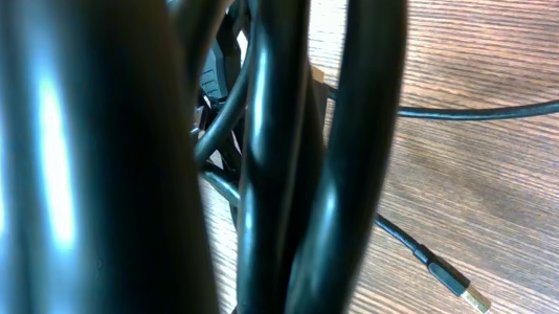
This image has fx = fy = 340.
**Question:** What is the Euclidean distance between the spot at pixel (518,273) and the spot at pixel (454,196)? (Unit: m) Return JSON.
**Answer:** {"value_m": 0.055}

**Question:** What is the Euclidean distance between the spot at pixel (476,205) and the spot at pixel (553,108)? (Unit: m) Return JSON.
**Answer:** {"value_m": 0.064}

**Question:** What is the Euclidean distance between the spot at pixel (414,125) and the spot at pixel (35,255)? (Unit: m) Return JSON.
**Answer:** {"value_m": 0.201}

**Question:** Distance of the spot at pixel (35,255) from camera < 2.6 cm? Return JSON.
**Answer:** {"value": false}

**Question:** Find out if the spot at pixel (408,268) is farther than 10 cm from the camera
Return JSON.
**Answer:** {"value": true}

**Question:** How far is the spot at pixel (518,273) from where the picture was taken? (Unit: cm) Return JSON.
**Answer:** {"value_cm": 18.5}

